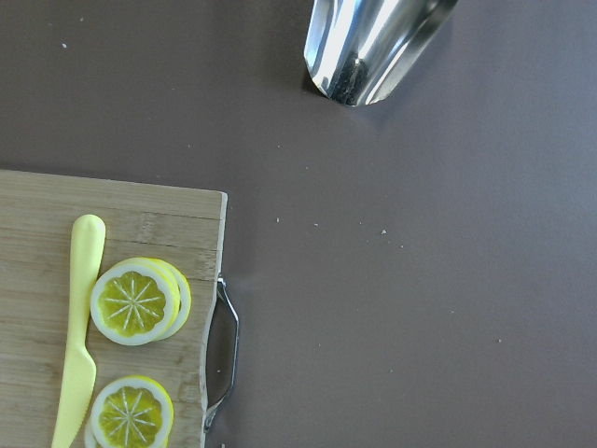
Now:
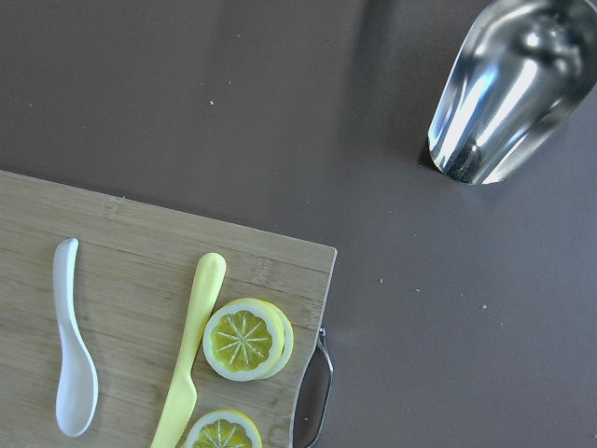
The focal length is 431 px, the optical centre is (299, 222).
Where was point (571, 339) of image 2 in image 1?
[470, 251]
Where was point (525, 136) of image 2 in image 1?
[406, 45]
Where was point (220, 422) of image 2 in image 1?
[124, 389]
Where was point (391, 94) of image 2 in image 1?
[264, 15]
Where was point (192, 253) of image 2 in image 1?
[66, 218]
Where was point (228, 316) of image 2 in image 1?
[114, 280]
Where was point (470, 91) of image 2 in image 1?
[343, 0]
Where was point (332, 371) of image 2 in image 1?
[237, 319]
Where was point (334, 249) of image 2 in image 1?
[222, 193]
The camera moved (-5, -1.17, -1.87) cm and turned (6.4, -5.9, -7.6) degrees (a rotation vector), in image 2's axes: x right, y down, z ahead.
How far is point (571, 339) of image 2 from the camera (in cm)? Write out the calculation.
Match in image 1: (470, 251)
Lens distortion: small
With the camera's turn undone = (470, 251) rotated by (-6.4, 5.9, 7.6) degrees = (518, 330)
Shift in x = 518 - 571 = -53 px
Pixels from centre = 518 - 299 = 219 px
Depth = (focal length * move right - pixels from centre * move ahead) / shift = (431 * (-5) - 219 * (-1.87)) / (-53) = (-2155 - (-409.53)) / (-53) = -1745.47 / (-53) = 32.9 cm
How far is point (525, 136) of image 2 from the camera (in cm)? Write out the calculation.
Match in image 1: (406, 45)
Lens distortion: small
With the camera's turn undone = (406, 45) rotated by (-6.4, 5.9, 7.6) degrees = (469, 112)
Shift in x = 469 - 525 = -56 px
Pixels from centre = 469 - 299 = 170 px
Depth = (focal length * move right - pixels from centre * move ahead) / shift = (431 * (-5) - 170 * (-1.87)) / (-56) = (-2155 - (-317.9)) / (-56) = -1837.1 / (-56) = 32.8 cm
